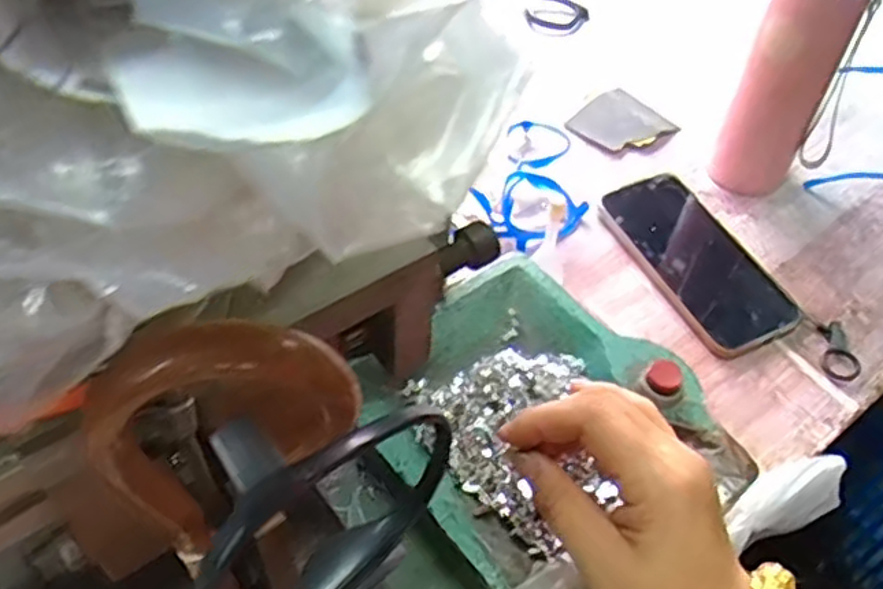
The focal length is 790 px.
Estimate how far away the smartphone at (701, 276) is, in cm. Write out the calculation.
Edges: (624, 186), (767, 343)
Physical size across the view ≈ 15.7 cm
Apparent size = √((767 - 624)² + (343 - 186)²) = 212 px
Depth = focal length × physical size / apparent size = 790 × 15.7 / 212 = 58.5 cm
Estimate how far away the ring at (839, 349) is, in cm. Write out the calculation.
Edges: (821, 325), (849, 382)
Physical size across the view ≈ 4.4 cm
Apparent size = √((849 - 821)² + (382 - 325)²) = 64 px
Depth = focal length × physical size / apparent size = 790 × 4.4 / 64 = 54.3 cm
